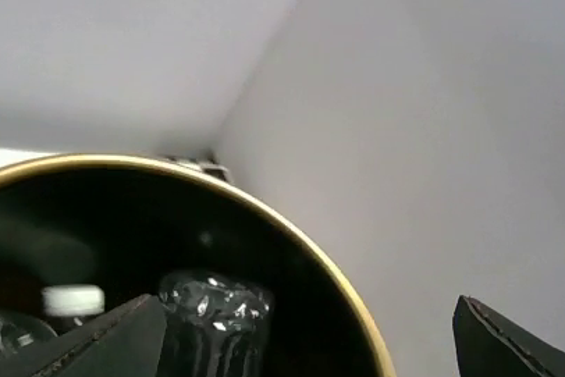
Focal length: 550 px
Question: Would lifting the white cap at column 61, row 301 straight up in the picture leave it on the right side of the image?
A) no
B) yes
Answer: A) no

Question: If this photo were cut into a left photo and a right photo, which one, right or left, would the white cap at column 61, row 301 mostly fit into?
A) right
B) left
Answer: B) left

